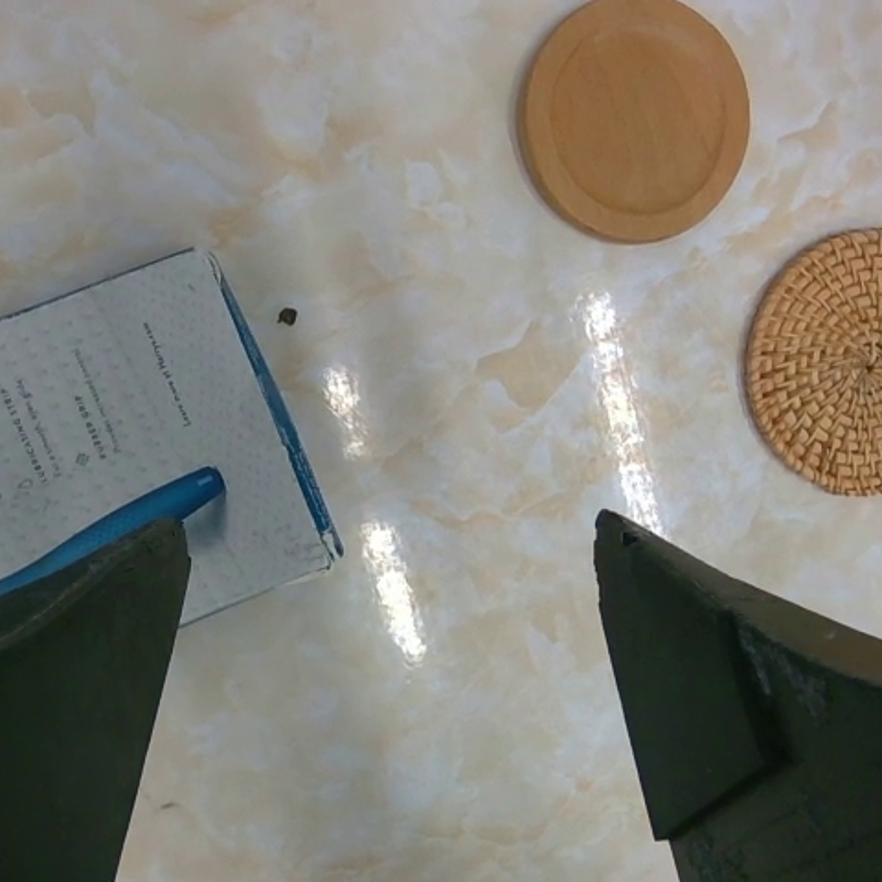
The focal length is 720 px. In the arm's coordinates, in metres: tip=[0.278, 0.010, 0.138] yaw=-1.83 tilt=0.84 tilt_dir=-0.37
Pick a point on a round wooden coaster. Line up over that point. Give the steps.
Round wooden coaster: at (636, 92)
Spot straight below the gripper: (351, 480)
Offset right in the picture: about 0.106 m
Offset up in the picture: about 0.145 m
Picture right, in the arm's axes = (cos(yaw), sin(yaw)) = (cos(-1.83), sin(-1.83)) = (-0.256, -0.967)
Picture up, in the arm's axes = (-sin(yaw), cos(yaw)) = (0.967, -0.256)
Move = offset right * picture right + offset up * picture up = 0.106 * (-0.256, -0.967) + 0.145 * (0.967, -0.256) = (0.113, -0.140) m
Goal = tip + move = (0.278, 0.010) + (0.113, -0.140) = (0.391, -0.130) m
Distance to move = sqrt(0.113^2 + (-0.140)^2) = 0.180 m
Lined up before moving (within 0.02 m)? 0.180 >= 0.02, so no
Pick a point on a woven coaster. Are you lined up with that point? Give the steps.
Woven coaster: at (853, 362)
Spot straight below the gripper: (351, 480)
Offset right in the picture: about 0.204 m
Offset up in the picture: about 0.045 m
Picture right, in the arm's axes = (cos(yaw), sin(yaw)) = (cos(-1.83), sin(-1.83)) = (-0.256, -0.967)
Picture up, in the arm's axes = (-sin(yaw), cos(yaw)) = (0.967, -0.256)
Move = offset right * picture right + offset up * picture up = 0.204 * (-0.256, -0.967) + 0.045 * (0.967, -0.256) = (-0.009, -0.209) m
Goal = tip + move = (0.278, 0.010) + (-0.009, -0.209) = (0.269, -0.199) m
Distance to move = sqrt((-0.009)^2 + (-0.209)^2) = 0.209 m
Lined up (within 0.02 m)? 0.209 >= 0.02, so no
